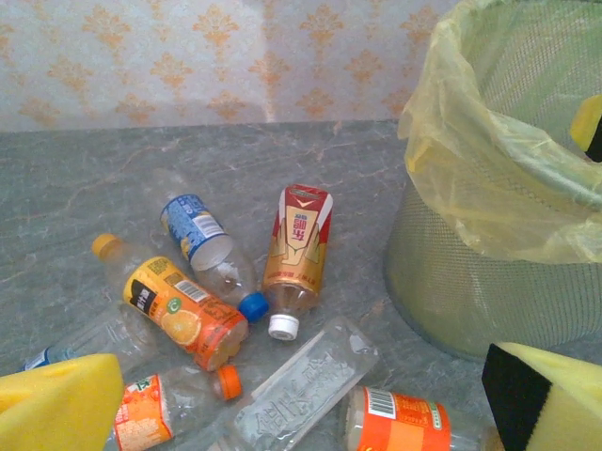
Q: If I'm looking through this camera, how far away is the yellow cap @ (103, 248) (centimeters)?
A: About 42.2 cm.
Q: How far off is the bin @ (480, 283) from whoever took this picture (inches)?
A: Estimated at 11.6 in.
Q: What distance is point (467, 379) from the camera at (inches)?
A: I'd say 15.5 in.
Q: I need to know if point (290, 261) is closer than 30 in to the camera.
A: yes
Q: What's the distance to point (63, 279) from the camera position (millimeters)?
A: Roughly 443 mm from the viewpoint.
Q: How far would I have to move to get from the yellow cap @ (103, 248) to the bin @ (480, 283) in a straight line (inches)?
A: About 15.3 in apart.
